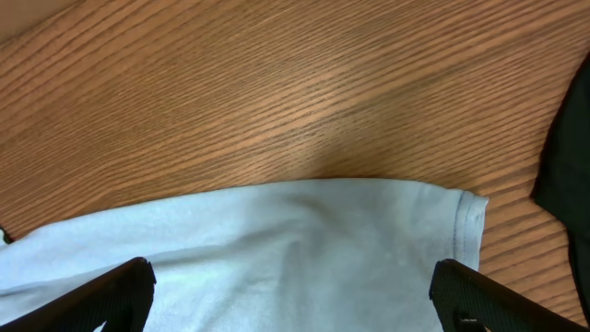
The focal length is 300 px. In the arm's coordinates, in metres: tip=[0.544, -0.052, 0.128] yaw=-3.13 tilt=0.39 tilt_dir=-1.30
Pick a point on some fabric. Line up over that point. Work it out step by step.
Fabric: at (306, 254)
Going straight down, the gripper lands at: (310, 202)
Gap right in the image ≈ -0.002 m
Gap up in the image ≈ -0.040 m
Image right, in the arm's axes = (cos(yaw), sin(yaw)) = (cos(-3.13), sin(-3.13)) = (-1.000, -0.012)
Image up, in the arm's axes = (-sin(yaw), cos(yaw)) = (0.012, -1.000)
Move = gap right × image right + gap up × image up = -0.002 × (-1.000, -0.012) + (-0.040) × (0.012, -1.000) = (0.002, 0.040) m
Goal = tip + move = (0.544, -0.052) + (0.002, 0.040) = (0.546, -0.012) m
Distance to move = √(0.002² + 0.040²) = 0.040 m
Lined up already (within 0.02 m)? 0.040 ≥ 0.02, so no
